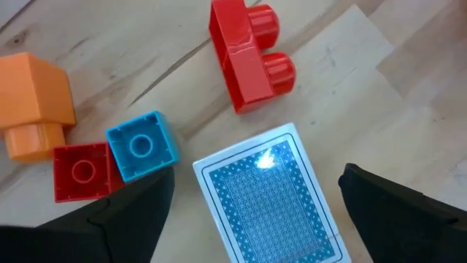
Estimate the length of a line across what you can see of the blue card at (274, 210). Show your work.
Real size: about 6.5 cm
Opposite edges: (219, 233), (321, 191)
Size in the image = sqrt((321 - 219)^2 + (233 - 191)^2) = 110 px
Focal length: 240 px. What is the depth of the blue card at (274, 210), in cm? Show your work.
Distance from the camera = focal length * real size / size in the image = 240 * 6.5 / 110 = 14.2 cm
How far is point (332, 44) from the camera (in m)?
0.166
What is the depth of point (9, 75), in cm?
12.7
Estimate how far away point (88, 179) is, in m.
0.134
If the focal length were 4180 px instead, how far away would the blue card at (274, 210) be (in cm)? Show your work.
Distance from the camera = focal length * real size / size in the image = 4180 * 6.5 / 110 = 247.0 cm
